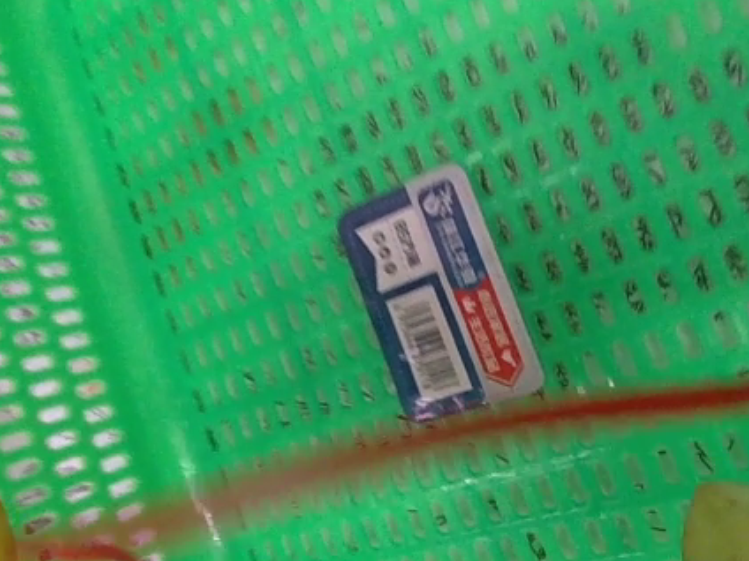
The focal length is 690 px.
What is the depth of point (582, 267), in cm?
14.7
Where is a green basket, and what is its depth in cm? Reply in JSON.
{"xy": [85, 96], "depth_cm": 20.8}
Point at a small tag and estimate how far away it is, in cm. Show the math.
Pixel: (451, 327)
Edge pixels: (397, 191), (479, 405)
Size in pixels = √((479 - 397)² + (405 - 191)²) = 229 px
True size ≈ 5.3 cm
Depth = focal length × true size / size in pixels = 690 × 5.3 / 229 = 16.0 cm
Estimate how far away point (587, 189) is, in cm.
14.6
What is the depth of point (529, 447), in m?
0.15
